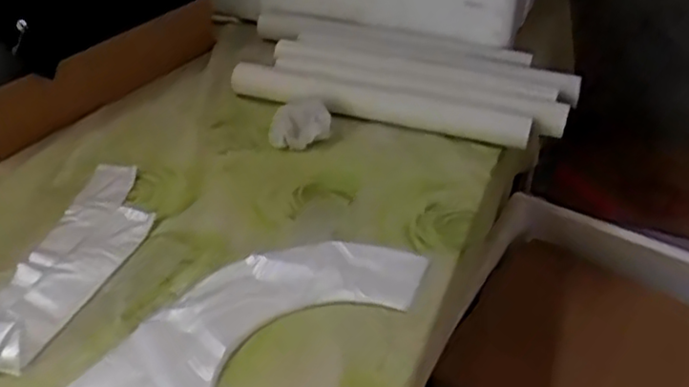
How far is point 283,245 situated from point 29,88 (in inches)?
12.78

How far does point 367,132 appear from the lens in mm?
770

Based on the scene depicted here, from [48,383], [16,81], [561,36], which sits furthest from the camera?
[561,36]

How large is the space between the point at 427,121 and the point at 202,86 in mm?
281

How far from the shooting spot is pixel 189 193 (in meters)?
0.675

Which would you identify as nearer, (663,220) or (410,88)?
(410,88)

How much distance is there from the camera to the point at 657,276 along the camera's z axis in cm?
88.2

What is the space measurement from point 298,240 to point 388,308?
0.115 meters

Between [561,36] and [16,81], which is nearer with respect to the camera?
[16,81]

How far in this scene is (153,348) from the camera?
1.666ft

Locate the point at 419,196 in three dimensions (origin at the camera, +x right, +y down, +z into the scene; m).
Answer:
(0.074, 0.003, 0.683)

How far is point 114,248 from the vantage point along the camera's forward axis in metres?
0.606

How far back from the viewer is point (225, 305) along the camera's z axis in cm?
55.5

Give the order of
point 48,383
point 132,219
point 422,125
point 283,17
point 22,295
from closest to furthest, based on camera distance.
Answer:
point 48,383 → point 22,295 → point 132,219 → point 422,125 → point 283,17

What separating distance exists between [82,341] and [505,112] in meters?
0.477

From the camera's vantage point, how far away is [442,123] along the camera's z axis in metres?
0.776

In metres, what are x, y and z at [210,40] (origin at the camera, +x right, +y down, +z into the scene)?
(-0.178, -0.203, 0.911)

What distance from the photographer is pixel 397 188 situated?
0.694 meters

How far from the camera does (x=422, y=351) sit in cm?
52.1

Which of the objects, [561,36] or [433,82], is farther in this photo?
[561,36]

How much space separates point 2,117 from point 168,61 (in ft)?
0.711

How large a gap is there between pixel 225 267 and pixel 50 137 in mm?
290

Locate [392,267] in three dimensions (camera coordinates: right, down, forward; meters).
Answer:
(0.041, 0.063, 0.590)
